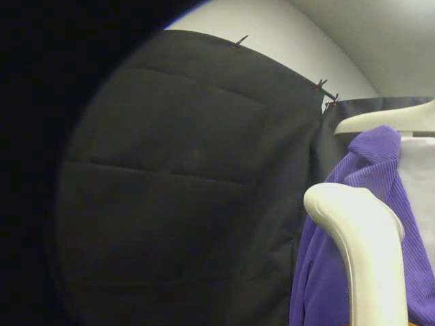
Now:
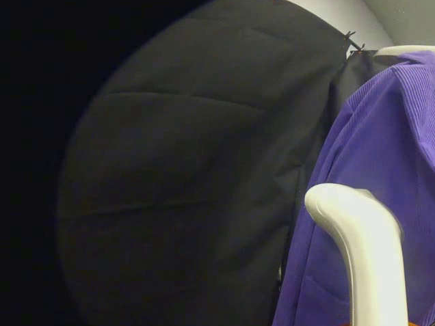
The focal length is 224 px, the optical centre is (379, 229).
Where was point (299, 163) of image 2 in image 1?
[291, 236]
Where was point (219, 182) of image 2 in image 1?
[216, 260]
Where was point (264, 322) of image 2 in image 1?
out of view
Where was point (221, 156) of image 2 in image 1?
[214, 235]
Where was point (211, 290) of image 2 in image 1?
out of view
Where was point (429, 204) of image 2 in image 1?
hidden
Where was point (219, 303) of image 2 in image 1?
out of view
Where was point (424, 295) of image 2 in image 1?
out of view
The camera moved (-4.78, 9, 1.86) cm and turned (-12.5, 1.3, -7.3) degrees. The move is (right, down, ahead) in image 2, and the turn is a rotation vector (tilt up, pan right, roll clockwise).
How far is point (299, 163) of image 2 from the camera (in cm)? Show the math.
Same point in image 1: (291, 236)
Lens distortion: too large to triangulate
Depth by eye ≈ 80.4 cm
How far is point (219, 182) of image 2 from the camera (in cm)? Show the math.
Same point in image 1: (216, 260)
Lens distortion: too large to triangulate
Depth by eye ≈ 55.6 cm
